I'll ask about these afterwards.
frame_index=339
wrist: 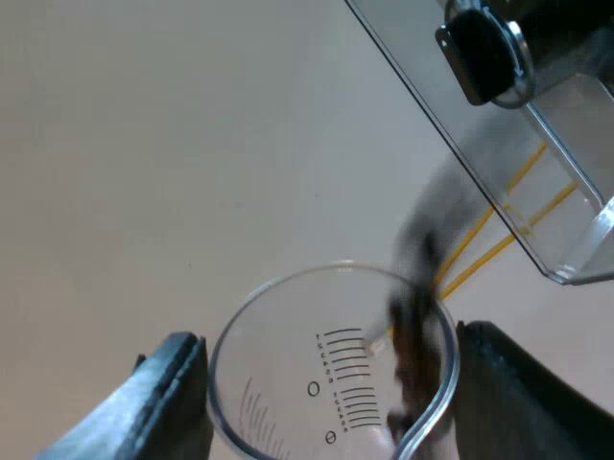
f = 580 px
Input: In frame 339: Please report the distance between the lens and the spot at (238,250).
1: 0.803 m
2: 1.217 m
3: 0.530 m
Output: 1
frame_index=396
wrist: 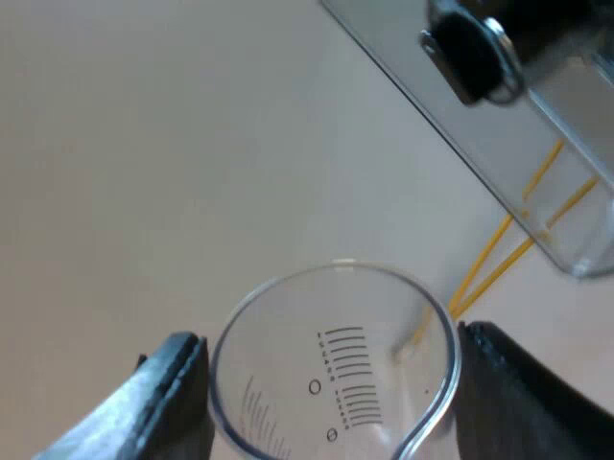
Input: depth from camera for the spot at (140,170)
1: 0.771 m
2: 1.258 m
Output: 1
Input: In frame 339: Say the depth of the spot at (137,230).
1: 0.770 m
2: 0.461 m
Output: 1
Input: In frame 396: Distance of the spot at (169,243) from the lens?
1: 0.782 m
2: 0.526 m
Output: 1
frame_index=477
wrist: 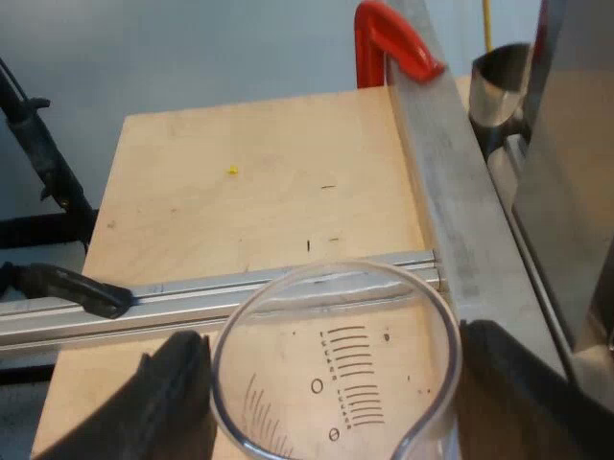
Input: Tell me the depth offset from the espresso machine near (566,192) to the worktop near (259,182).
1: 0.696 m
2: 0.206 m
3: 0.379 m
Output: 2
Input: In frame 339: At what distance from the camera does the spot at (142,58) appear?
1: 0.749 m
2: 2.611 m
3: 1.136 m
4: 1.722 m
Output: 1
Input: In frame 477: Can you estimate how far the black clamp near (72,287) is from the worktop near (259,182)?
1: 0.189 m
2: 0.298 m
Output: 1
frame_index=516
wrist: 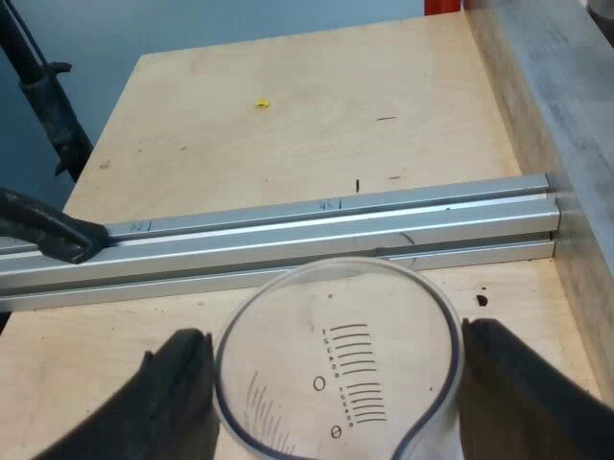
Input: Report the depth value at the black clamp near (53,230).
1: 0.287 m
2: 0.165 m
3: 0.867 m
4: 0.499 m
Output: 1
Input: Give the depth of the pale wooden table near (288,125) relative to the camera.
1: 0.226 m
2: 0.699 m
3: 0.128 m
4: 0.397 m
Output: 4
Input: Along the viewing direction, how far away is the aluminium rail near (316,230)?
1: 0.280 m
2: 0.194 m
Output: 1
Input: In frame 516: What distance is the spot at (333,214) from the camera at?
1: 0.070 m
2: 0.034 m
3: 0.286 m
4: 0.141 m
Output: 3
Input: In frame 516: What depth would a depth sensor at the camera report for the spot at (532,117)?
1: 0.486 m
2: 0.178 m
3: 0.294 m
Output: 3
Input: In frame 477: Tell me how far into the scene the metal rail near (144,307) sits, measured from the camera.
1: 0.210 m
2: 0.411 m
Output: 2
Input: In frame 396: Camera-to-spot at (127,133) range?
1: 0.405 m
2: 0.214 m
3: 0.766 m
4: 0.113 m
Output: 3
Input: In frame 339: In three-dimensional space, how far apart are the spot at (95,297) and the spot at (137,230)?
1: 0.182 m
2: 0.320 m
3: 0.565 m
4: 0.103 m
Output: 4
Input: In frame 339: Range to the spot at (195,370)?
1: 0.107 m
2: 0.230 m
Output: 1
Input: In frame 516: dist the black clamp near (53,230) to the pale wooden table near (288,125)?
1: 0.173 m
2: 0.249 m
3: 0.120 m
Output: 1
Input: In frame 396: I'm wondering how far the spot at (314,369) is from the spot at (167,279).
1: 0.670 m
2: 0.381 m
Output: 1
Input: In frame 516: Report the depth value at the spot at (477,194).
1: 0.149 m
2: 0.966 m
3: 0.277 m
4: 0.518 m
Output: 3
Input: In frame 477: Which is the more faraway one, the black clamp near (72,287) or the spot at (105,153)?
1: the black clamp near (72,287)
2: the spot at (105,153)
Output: 2
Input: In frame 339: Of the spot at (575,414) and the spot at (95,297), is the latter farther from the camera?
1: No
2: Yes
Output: 2
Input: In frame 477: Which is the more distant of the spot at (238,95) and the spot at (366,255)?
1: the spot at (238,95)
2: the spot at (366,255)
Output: 1
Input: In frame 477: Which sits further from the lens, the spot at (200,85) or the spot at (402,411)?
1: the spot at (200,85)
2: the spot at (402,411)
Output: 1
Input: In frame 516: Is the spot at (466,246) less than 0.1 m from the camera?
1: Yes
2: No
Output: 2
